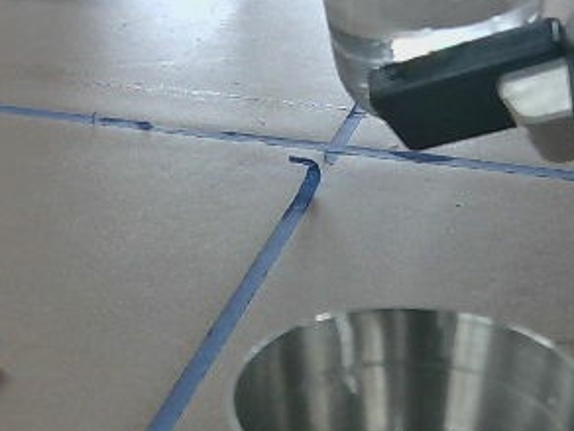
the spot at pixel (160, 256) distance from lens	19.4 inches
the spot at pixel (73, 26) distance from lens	31.5 inches
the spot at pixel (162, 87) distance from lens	26.8 inches
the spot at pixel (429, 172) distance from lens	21.7 inches
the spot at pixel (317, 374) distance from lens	7.8 inches
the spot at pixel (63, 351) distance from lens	17.0 inches
